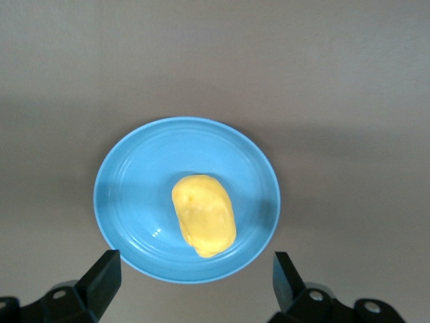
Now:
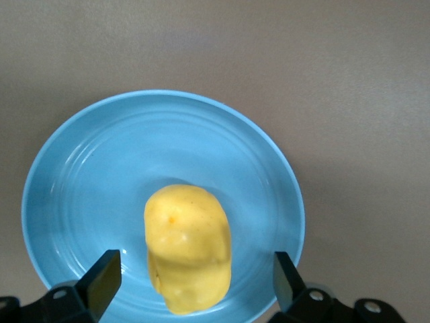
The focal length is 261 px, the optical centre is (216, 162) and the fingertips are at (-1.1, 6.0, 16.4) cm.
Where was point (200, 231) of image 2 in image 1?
[209, 202]
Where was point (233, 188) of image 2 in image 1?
[228, 170]
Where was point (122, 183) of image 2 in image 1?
[153, 180]
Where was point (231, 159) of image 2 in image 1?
[223, 151]
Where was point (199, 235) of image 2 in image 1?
[209, 205]
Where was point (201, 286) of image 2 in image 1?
[216, 236]
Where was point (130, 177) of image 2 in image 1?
[157, 176]
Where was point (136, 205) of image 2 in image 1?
[165, 193]
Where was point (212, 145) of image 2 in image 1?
[208, 145]
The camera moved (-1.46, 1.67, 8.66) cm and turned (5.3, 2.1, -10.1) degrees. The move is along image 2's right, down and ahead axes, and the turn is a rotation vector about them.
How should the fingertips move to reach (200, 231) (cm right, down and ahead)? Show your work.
Same point in image 1: (209, 202)
Lens distortion: small
Without the rotation = (209, 202) rotated by (-5.3, -2.1, 10.1) degrees = (190, 224)
Parallax in x = 190 - 200 = -10 px
Pixels from centre = 190 - 216 = -26 px
Depth = (focal length · move right - pixels from centre · move ahead) / parallax = (261 · (-1.46) - (-26) · 8.66) / (-10) = (-381.06 - (-225.16)) / (-10) = -155.9 / (-10) = 15.6 cm
Right of the camera = (x - centre x) · depth / focal length = (200 - 216) · 15.6 / 261 = -1.0 cm
Down from the camera = (y - centre y) · depth / focal length = (231 - 162) · 15.6 / 261 = 4.1 cm
From the fingertips = (right, down, depth) - fingertips = (-1.0, 4.1, 15.6) - (-1.1, 6.0, 16.4) = (0.1, -1.9, -0.8) cm
Would closing now pinch that exact spot? no
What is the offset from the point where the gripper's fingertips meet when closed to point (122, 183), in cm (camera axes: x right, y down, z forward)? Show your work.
Same point in image 1: (153, 180)
Lens distortion: small
Without the rotation = (153, 180) rotated by (-5.3, -2.1, 10.1) degrees = (138, 192)
Parallax in x = 138 - 122 = 16 px
Pixels from centre = 138 - 216 = -78 px
Depth = (focal length · move right - pixels from centre · move ahead) / parallax = (261 · (-1.46) - (-78) · 8.66) / 16 = (-381.06 - (-675.48)) / 16 = 294.42 / 16 = 18.4 cm
Right of the camera = (x - centre x) · depth / focal length = (122 - 216) · 18.4 / 261 = -6.6 cm
Down from the camera = (y - centre y) · depth / focal length = (183 - 162) · 18.4 / 261 = 1.5 cm
From the fingertips = (right, down, depth) - fingertips = (-6.6, 1.5, 18.4) - (-1.1, 6.0, 16.4) = (-5.5, -4.5, 2.0) cm
Would closing now pinch that exact spot? no
